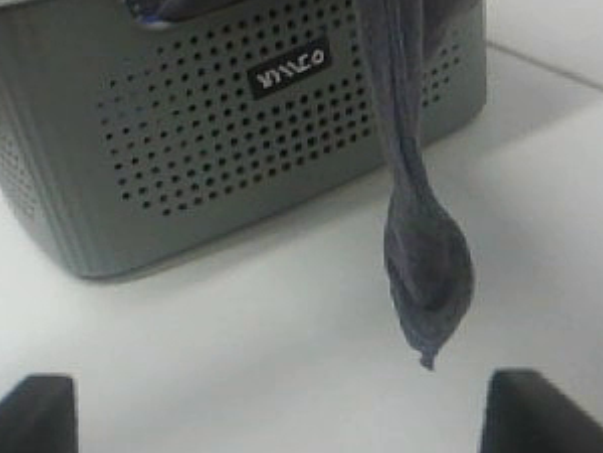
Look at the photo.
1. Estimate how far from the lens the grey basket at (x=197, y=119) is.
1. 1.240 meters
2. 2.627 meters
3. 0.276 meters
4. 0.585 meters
4
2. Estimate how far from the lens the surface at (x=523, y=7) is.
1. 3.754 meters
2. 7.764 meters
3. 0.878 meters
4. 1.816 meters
3
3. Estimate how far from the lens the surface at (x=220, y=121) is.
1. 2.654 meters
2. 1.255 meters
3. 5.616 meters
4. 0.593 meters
4
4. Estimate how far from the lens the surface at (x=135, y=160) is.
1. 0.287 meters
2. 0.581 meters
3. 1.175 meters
2
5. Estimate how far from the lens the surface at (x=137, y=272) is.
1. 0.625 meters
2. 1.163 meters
1
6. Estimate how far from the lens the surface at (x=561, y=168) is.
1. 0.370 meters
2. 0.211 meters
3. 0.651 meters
3
